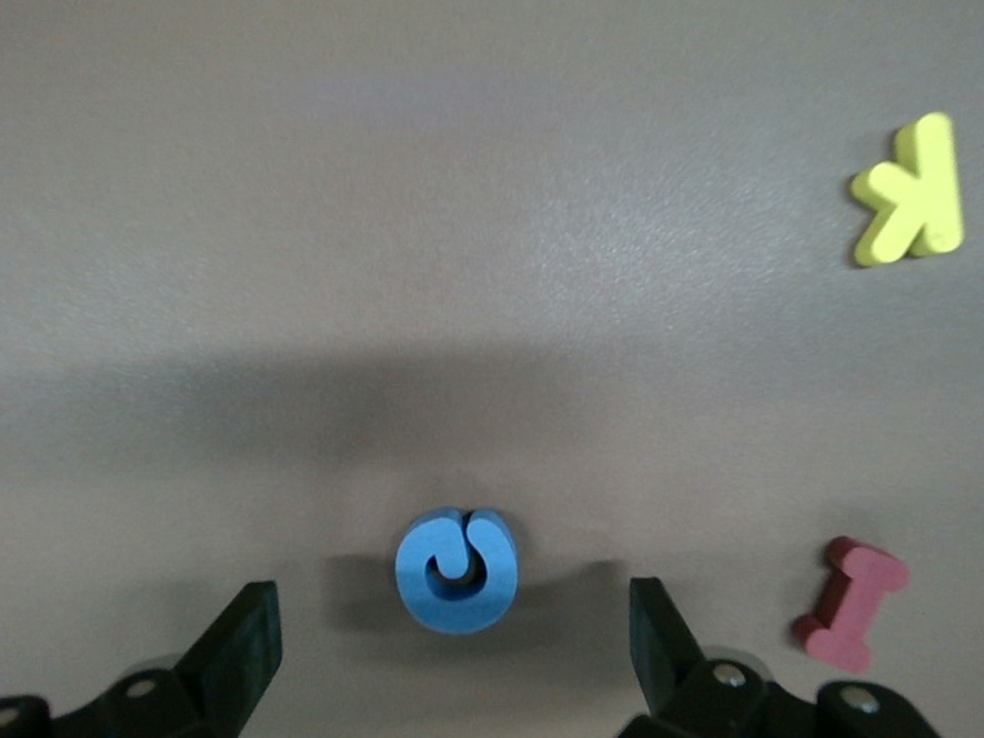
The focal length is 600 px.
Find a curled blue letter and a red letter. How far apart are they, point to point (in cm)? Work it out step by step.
Curled blue letter: pixel (457, 571), depth: about 15.0 cm
Red letter: pixel (849, 601), depth: about 15.1 cm
Gap across the image: about 10.1 cm
Depth gap = 15.1 - 15.0 = 0.1 cm
Total distance = sqrt(gap across the image^2 + depth gap^2) = sqrt(10.1^2 + 0.1^2) = 10.1 cm
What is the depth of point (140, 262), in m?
0.154
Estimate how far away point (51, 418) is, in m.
0.158
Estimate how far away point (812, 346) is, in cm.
15.2
